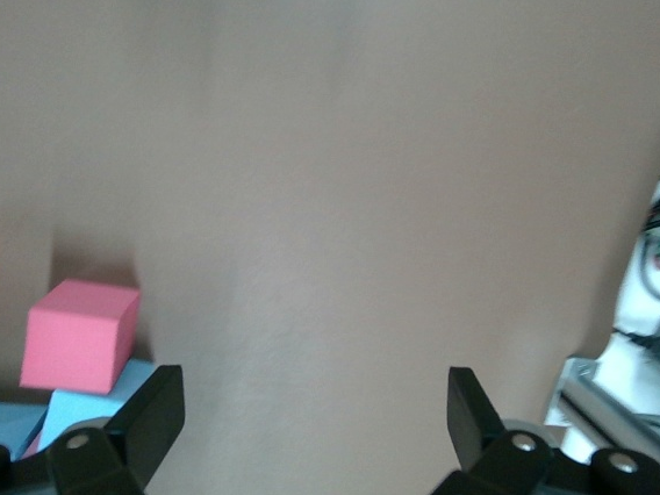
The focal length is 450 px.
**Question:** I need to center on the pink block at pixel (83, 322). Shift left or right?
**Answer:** left

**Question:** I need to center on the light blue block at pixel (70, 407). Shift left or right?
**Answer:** left

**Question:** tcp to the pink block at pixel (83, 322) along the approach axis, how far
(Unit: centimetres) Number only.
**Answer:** 14.5

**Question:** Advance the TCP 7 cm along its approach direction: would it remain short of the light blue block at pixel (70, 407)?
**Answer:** yes

